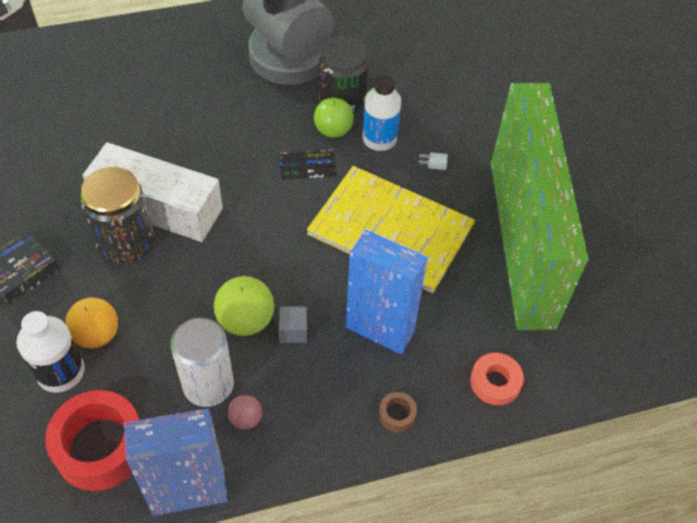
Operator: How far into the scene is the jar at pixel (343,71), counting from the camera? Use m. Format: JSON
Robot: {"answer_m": 1.3}
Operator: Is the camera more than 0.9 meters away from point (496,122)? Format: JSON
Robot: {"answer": true}
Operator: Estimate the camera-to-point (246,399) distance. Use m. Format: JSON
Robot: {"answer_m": 1.1}
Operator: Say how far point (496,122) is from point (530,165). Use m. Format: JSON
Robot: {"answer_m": 0.3}
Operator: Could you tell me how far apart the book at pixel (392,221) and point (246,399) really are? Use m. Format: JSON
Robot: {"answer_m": 0.4}
